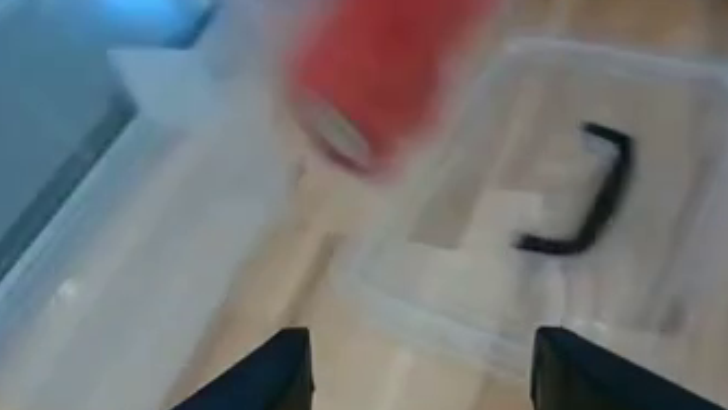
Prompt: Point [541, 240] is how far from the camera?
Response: 41.0 cm

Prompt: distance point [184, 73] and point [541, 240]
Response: 21.9 cm

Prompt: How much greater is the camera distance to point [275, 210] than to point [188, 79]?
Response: 12.2 cm

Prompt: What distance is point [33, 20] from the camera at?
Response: 43.3 cm

